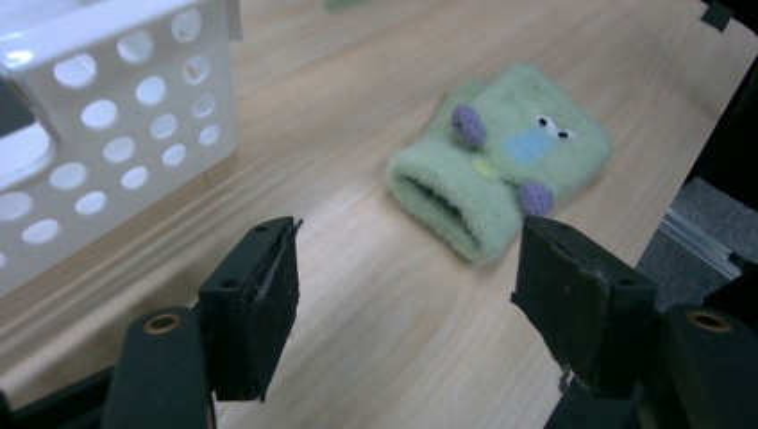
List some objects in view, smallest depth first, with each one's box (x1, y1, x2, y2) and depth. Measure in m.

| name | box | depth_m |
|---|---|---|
| white plastic basket | [0, 0, 238, 297] | 0.107 |
| green fuzzy sock | [388, 64, 611, 265] | 0.182 |

